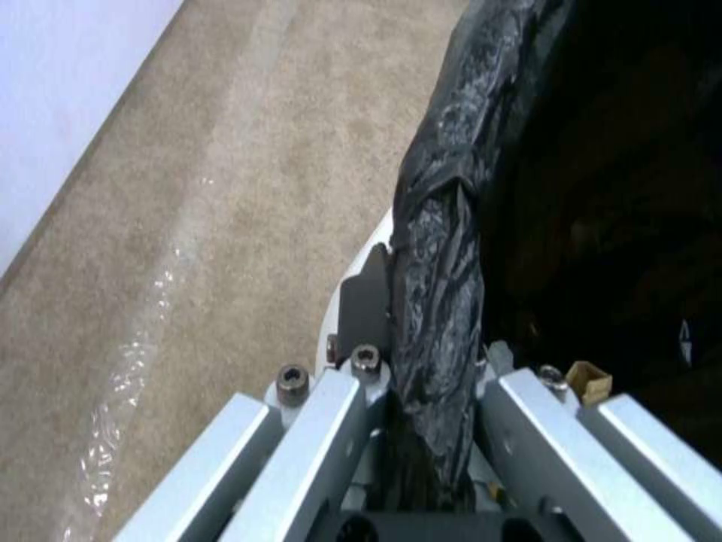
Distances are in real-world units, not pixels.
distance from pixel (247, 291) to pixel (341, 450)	16.8 in
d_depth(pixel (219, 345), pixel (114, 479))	3.4 in
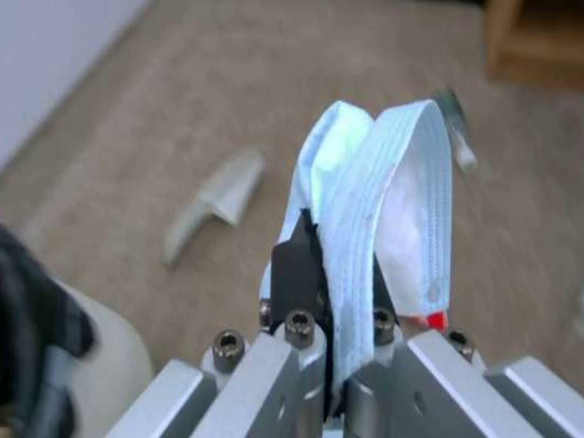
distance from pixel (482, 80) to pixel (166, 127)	32.0 in
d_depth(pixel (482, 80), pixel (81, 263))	9.1 in
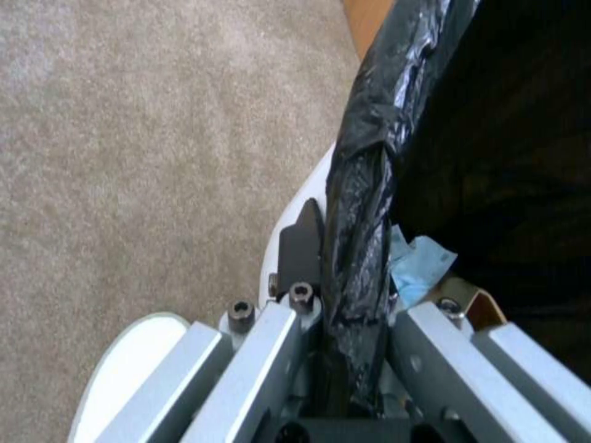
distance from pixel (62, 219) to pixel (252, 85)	13.1 in
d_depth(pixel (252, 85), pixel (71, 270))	8.8 in
